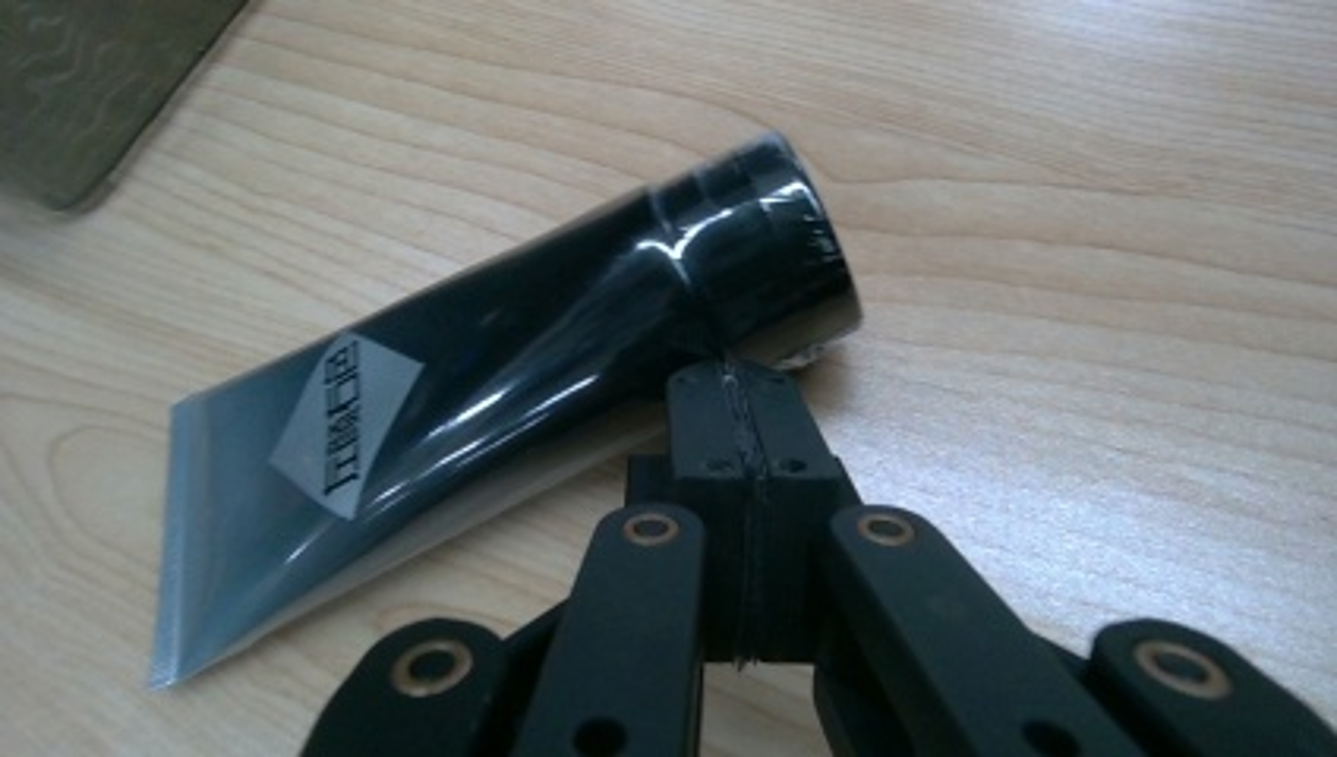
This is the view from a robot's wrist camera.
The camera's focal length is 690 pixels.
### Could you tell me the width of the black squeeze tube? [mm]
42 mm

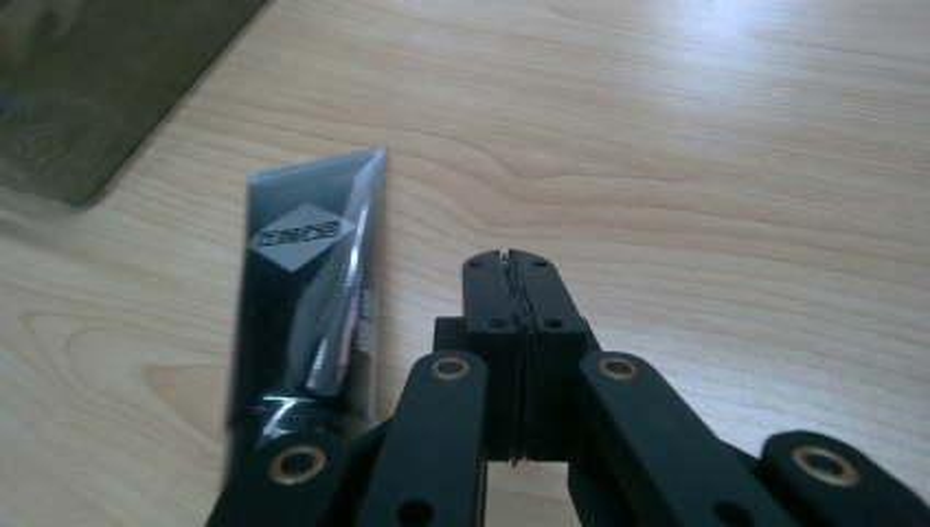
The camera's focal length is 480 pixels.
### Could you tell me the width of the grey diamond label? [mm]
27 mm

